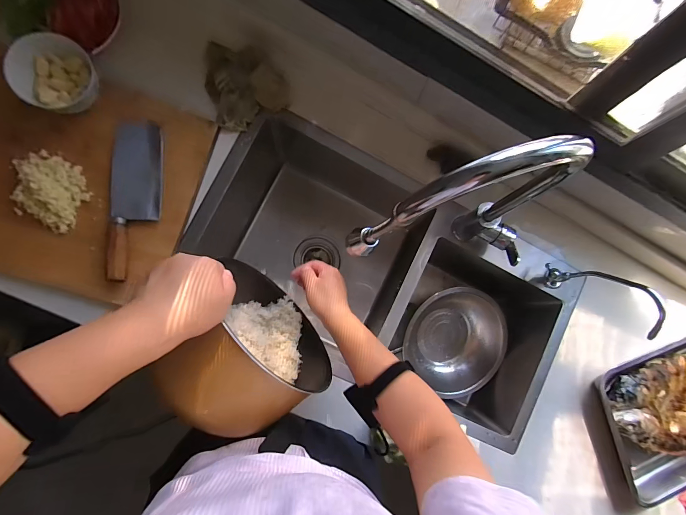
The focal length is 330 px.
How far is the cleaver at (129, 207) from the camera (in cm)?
53.2
